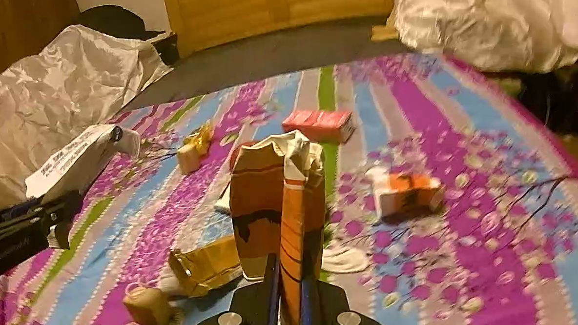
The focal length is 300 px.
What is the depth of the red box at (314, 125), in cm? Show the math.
True size ≈ 13.7 cm
Endpoints: (282, 124), (352, 128)
Size in the image = sqrt((352 - 282)^2 + (128 - 124)^2) = 70 px
Distance from the camera = focal length * true size / size in the image = 300 * 13.7 / 70 = 58.7 cm
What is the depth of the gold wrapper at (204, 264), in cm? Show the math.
True size ≈ 5.0 cm
Endpoints: (200, 246), (211, 291)
Size in the image = sqrt((211 - 200)^2 + (291 - 246)^2) = 46 px
Distance from the camera = focal length * true size / size in the image = 300 * 5.0 / 46 = 32.6 cm
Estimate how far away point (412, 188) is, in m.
0.33
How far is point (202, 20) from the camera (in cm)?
171.6
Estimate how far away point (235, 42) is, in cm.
170.5
